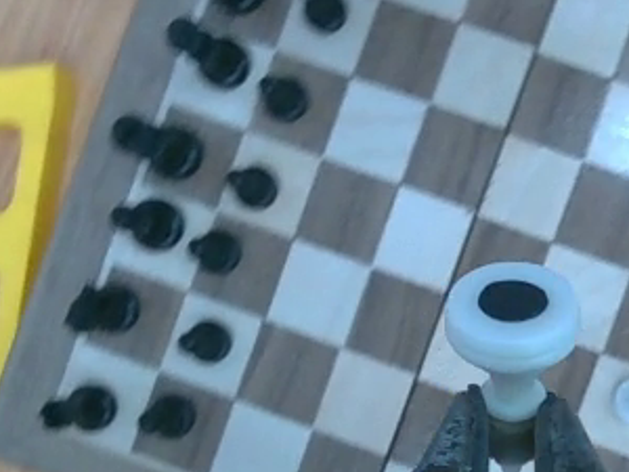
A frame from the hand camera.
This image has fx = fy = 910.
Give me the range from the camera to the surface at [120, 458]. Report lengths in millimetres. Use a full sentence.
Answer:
In camera coordinates, the surface at [120, 458] has a depth of 345mm.
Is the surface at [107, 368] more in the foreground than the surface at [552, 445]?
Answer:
No
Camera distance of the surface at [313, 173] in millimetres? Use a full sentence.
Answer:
As far as I can tell, the surface at [313, 173] is 334mm from the camera.
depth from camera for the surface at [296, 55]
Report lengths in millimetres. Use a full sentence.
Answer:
Seen from the camera, the surface at [296, 55] lies at a depth of 340mm.
